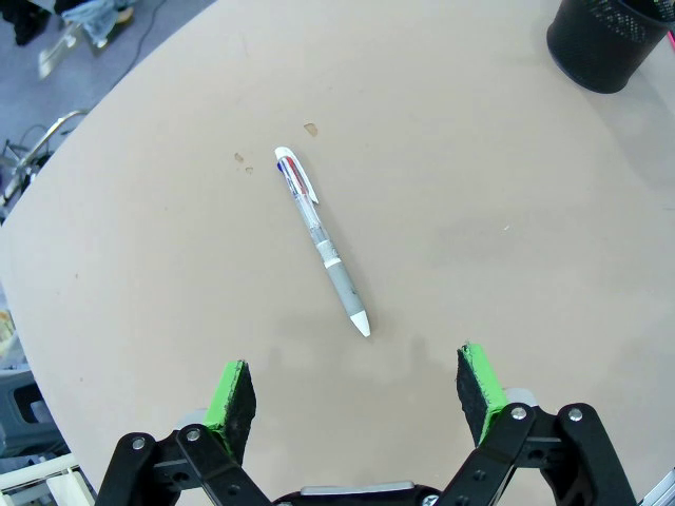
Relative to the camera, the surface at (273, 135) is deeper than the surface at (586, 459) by 19.9 cm.
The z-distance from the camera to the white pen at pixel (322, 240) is 24.8 cm.
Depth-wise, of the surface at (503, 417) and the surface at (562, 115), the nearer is the surface at (503, 417).
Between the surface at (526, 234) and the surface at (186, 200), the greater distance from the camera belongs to the surface at (186, 200).
